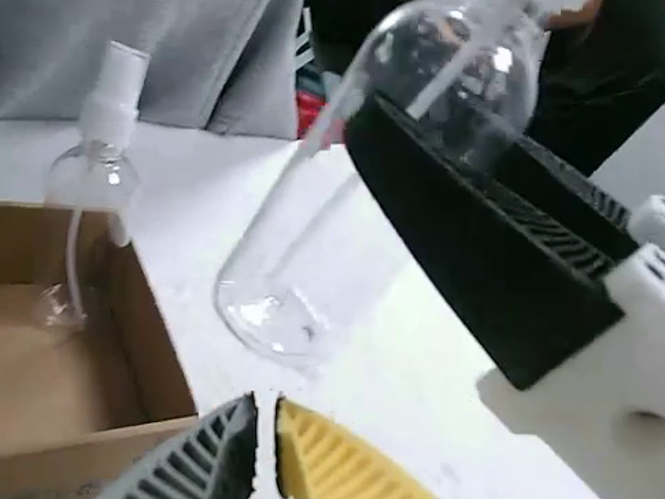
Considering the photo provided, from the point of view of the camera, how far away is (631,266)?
0.358ft

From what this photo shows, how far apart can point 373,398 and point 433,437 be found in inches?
1.65

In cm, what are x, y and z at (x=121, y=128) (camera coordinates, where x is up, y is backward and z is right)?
(5.3, -27.3, -9.3)

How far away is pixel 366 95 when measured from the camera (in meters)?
0.14

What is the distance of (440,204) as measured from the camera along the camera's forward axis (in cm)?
12.3

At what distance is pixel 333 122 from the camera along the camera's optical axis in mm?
153

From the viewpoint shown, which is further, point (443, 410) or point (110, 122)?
point (443, 410)

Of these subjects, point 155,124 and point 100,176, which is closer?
point 100,176

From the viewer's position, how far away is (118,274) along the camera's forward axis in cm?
33.7

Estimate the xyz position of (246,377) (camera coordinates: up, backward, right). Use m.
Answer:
(-0.073, -0.348, -0.049)

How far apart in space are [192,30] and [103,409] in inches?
10.30

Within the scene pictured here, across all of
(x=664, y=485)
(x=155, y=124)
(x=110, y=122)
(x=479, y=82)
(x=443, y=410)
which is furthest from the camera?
(x=155, y=124)

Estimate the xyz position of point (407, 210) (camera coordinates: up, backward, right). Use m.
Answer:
(0.008, -0.127, 0.015)

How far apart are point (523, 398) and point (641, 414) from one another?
20mm

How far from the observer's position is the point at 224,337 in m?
0.37

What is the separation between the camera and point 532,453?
38.1 cm

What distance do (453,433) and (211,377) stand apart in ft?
0.49

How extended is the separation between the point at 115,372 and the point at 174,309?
63 mm

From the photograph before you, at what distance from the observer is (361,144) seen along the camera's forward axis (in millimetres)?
135

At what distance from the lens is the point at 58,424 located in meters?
0.28

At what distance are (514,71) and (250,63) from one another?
384 mm

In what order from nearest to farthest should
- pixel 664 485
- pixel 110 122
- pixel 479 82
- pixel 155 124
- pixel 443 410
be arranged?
pixel 664 485 → pixel 479 82 → pixel 110 122 → pixel 443 410 → pixel 155 124

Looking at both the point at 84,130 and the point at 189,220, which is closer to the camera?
the point at 84,130
